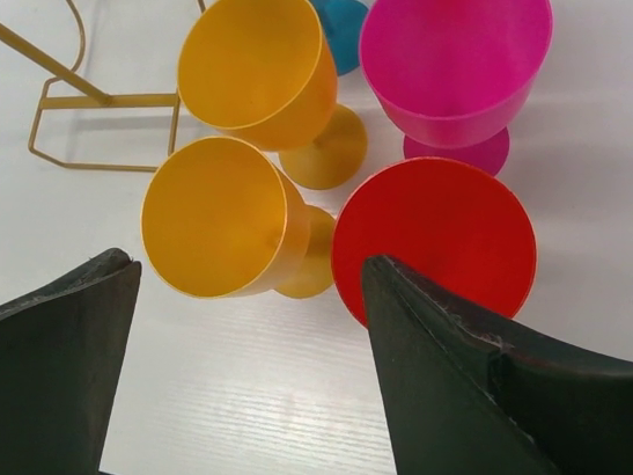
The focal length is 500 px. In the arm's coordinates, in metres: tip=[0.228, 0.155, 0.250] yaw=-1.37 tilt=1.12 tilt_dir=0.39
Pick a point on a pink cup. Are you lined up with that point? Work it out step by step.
Pink cup: pixel (459, 21)
Going straight down, the gripper lands at: (374, 288)
Gap right in the picture: about 0.071 m
Gap up in the picture: about 0.137 m
Picture right, in the arm's axes = (cos(yaw), sin(yaw)) = (cos(-1.37), sin(-1.37)) = (0.199, -0.980)
Picture up, in the arm's axes = (-sin(yaw), cos(yaw)) = (0.980, 0.199)
Move = gap right * picture right + gap up * picture up = 0.071 * (0.199, -0.980) + 0.137 * (0.980, 0.199) = (0.148, -0.042) m
New position = tip + move = (0.228, 0.155) + (0.148, -0.042) = (0.376, 0.113) m
Length of the move = sqrt(0.148^2 + (-0.042)^2) = 0.154 m
Lined up (within 0.02 m)? 0.154 >= 0.02, so no
